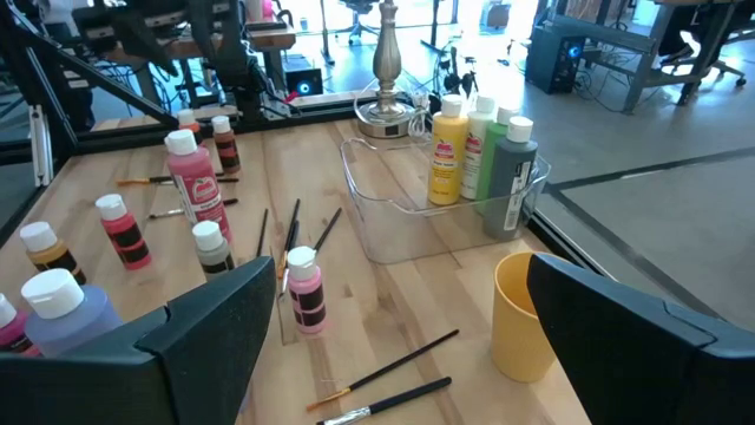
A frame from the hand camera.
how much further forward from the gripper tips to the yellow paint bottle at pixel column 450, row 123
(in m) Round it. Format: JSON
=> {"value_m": 0.43}
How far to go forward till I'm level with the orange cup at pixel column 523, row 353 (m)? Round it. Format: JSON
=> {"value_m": 0.17}
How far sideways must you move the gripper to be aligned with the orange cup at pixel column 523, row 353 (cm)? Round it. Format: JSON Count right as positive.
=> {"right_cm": 12}
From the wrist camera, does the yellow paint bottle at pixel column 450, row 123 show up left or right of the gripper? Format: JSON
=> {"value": "right"}
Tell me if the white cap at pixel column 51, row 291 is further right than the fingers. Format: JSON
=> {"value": false}
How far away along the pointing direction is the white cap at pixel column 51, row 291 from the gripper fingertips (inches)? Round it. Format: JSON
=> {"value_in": 5}
